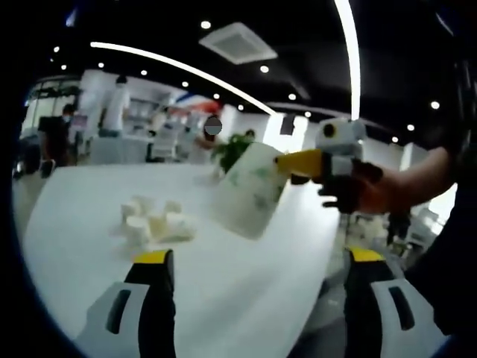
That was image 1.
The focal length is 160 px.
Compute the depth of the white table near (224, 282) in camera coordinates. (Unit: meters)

0.271

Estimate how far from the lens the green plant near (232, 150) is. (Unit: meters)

0.803

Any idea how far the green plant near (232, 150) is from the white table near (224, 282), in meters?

0.651

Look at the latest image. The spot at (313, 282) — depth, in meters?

0.312

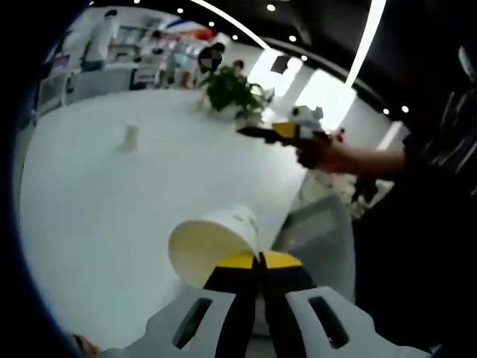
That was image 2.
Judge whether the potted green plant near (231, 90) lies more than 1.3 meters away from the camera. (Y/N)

N

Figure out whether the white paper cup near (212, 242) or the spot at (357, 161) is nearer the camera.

white paper cup near (212, 242)

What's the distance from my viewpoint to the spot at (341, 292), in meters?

0.177

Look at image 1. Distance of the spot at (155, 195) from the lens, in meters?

0.540

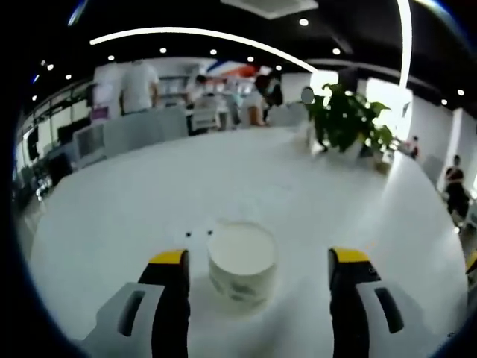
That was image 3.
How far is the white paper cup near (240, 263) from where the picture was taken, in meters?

0.095

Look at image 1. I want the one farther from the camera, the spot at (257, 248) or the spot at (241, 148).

spot at (241, 148)

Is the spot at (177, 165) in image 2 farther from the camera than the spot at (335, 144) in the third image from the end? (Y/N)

Y

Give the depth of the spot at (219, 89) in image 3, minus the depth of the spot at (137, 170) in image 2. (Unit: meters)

3.915

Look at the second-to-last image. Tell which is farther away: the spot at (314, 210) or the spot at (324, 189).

spot at (324, 189)

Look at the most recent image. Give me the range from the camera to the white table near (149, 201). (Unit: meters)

0.266

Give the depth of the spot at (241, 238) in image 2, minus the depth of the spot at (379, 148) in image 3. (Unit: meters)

-0.384

